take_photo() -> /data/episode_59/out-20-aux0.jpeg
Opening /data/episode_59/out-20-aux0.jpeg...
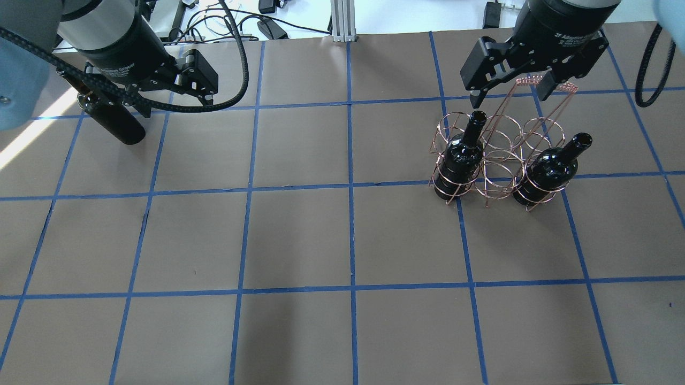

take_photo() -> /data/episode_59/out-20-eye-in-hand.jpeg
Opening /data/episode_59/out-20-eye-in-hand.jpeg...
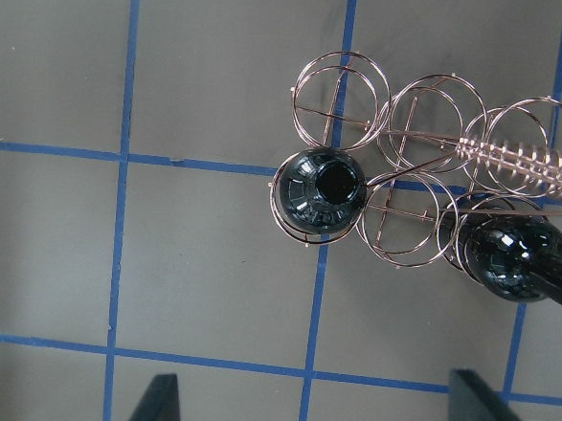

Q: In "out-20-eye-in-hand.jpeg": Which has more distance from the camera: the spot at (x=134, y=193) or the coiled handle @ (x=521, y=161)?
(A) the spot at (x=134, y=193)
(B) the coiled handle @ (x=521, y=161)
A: (A)
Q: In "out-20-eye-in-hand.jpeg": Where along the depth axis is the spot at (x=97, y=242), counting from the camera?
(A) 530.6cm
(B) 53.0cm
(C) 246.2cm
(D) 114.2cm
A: (B)
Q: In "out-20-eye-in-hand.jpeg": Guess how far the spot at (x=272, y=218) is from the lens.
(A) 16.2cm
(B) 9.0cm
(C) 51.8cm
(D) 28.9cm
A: (C)
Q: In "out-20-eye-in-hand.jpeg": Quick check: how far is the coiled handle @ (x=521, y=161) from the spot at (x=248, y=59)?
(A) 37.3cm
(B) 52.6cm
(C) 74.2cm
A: (A)
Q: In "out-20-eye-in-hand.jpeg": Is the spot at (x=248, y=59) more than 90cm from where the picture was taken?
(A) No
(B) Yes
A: (A)
